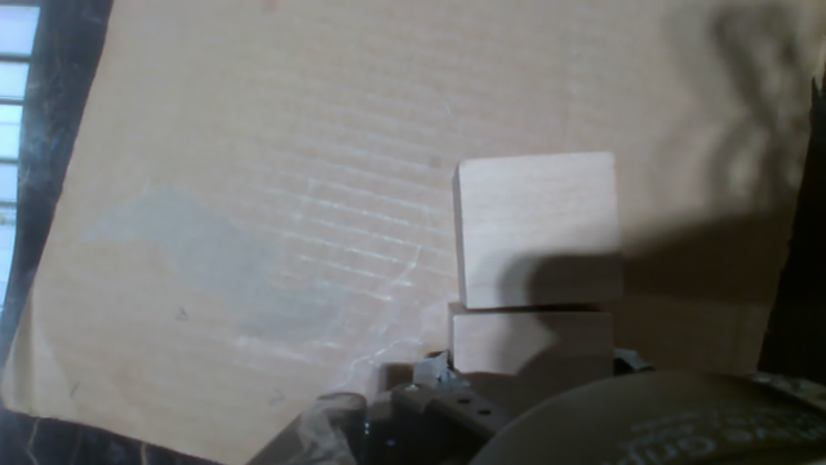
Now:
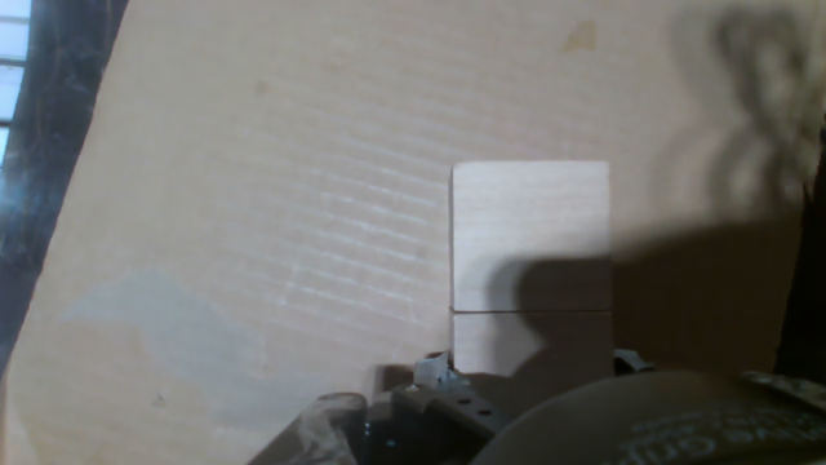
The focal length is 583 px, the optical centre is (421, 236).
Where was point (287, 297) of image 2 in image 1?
[302, 210]
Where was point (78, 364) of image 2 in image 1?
[101, 283]
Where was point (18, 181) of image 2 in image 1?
[40, 111]
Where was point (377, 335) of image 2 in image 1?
[391, 243]
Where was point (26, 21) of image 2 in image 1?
out of view
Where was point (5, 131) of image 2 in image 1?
[26, 66]
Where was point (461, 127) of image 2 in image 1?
[466, 37]
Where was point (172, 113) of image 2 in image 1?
[184, 37]
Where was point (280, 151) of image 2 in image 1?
[290, 69]
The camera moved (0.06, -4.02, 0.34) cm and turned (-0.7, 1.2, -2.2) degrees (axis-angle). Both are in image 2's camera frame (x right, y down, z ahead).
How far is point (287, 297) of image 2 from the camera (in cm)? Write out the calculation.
Same point in image 1: (302, 210)
Lens distortion: small
With the camera's turn undone = (302, 210) rotated by (0.7, -1.2, 2.2) degrees = (290, 198)
Shift in y = 198 - 297 = -99 px
Pixels from centre = 198 - 236 = -38 px
Depth = (focal length × move down - pixels from centre × move ahead) / shift = (583 × (-4.02) - (-38) × 0.34) / (-99) = (-2343.66 - (-12.92)) / (-99) = -2330.74 / (-99) = 23.5 cm
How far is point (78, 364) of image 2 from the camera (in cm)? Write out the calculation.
Same point in image 1: (101, 283)
Lens distortion: small
With the camera's turn undone = (101, 283) rotated by (0.7, -1.2, 2.2) degrees = (84, 264)
Shift in y = 264 - 364 = -100 px
Pixels from centre = 264 - 236 = 28 px
Depth = (focal length × move down - pixels from centre × move ahead) / shift = (583 × (-4.02) - 28 × 0.34) / (-100) = (-2343.66 - 9.52) / (-100) = -2353.18 / (-100) = 23.5 cm
